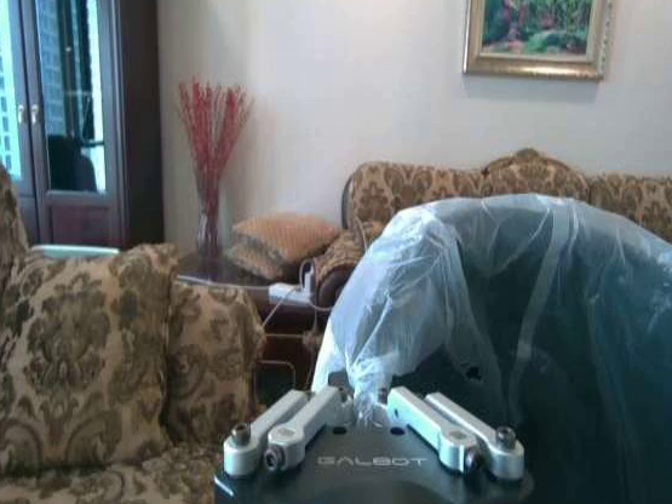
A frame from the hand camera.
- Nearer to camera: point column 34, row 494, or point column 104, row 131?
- Point column 34, row 494.
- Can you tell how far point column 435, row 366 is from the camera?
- 0.24 meters.
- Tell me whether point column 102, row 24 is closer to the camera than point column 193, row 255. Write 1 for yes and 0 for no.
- 1
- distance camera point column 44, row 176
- 2.02 meters.
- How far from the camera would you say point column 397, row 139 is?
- 2.31 meters.
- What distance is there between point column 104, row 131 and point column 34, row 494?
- 1.58 meters.
